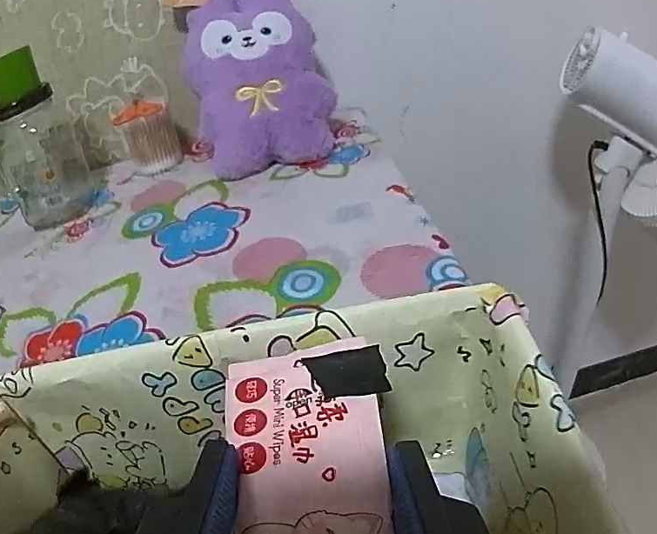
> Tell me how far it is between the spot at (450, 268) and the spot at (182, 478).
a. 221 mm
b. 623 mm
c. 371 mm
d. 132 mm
a. 221 mm
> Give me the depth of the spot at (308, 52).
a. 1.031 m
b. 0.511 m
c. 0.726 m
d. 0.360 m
b. 0.511 m
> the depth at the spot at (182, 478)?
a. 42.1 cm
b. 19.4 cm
b. 19.4 cm
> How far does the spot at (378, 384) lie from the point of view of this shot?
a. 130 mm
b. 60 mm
a. 130 mm
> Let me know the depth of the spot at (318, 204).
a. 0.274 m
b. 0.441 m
b. 0.441 m
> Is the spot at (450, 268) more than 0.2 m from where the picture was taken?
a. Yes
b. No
a. Yes
